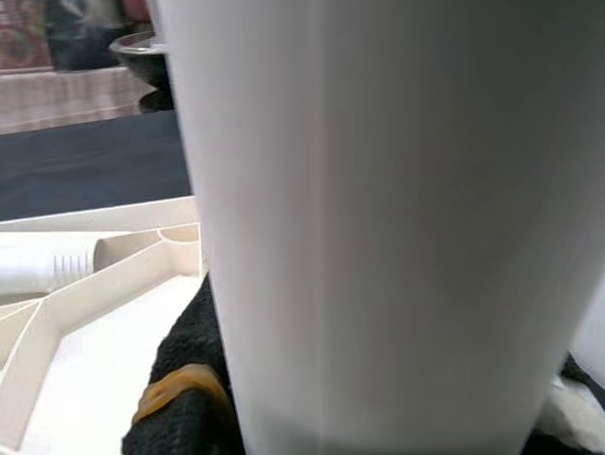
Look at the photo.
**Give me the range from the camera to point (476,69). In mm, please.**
37

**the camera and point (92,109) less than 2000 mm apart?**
Yep

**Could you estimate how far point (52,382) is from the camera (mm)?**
202

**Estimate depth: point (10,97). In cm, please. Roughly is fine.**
73

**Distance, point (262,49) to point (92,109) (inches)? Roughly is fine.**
34

